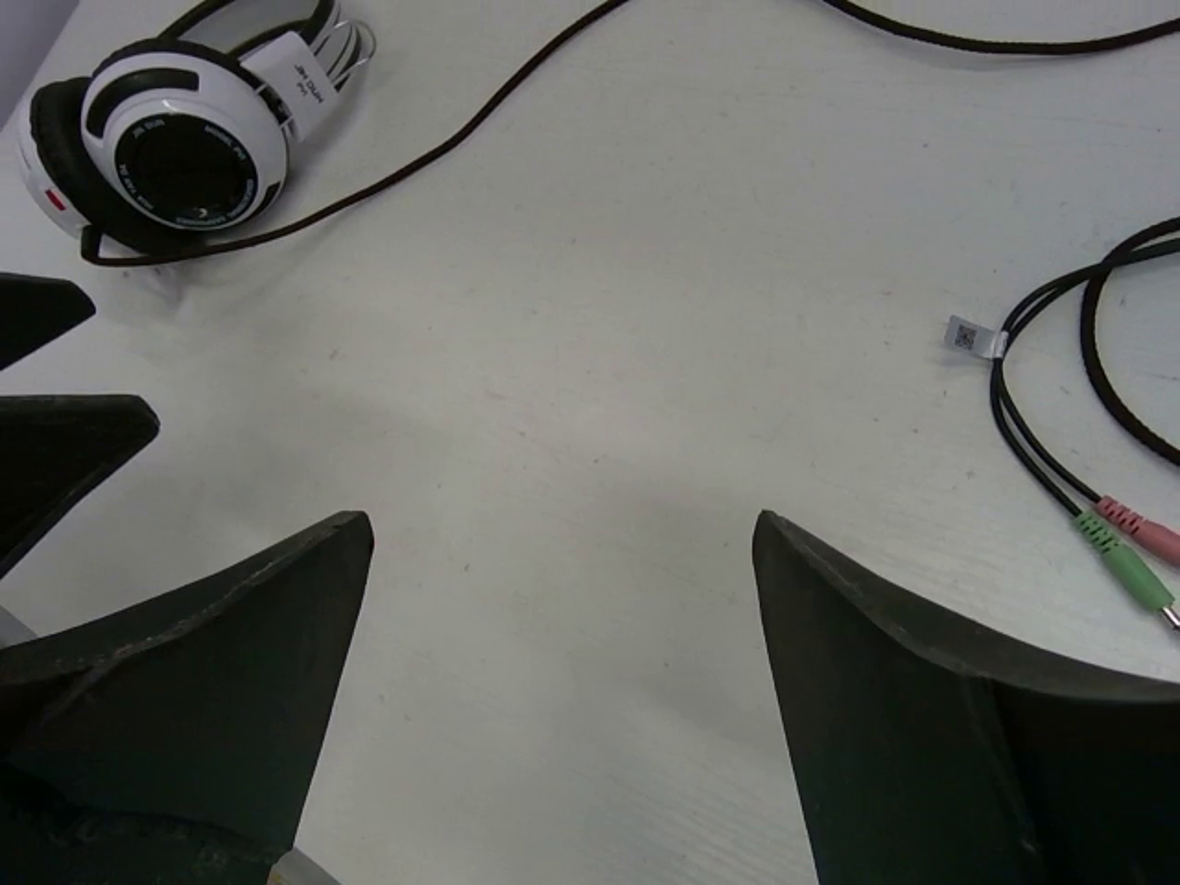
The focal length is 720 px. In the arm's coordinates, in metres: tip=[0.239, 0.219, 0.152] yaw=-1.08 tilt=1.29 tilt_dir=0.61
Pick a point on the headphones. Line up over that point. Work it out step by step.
Headphones: pixel (157, 152)
Where the gripper would land: (708, 624)
Offset right in the image ≈ -0.252 m
Offset up in the image ≈ 0.235 m
Image right, in the arm's axes = (cos(yaw), sin(yaw)) = (cos(-1.08), sin(-1.08)) = (0.471, -0.882)
Image up, in the arm's axes = (-sin(yaw), cos(yaw)) = (0.882, 0.471)
Move = offset right * image right + offset up * image up = -0.252 * (0.471, -0.882) + 0.235 * (0.882, 0.471) = (0.089, 0.333) m
Target = tip + move = (0.239, 0.219) + (0.089, 0.333) = (0.328, 0.552) m
Length of the move = sqrt(0.089^2 + 0.333^2) = 0.345 m
Already lined up (within 0.02 m)? 0.345 >= 0.02, so no
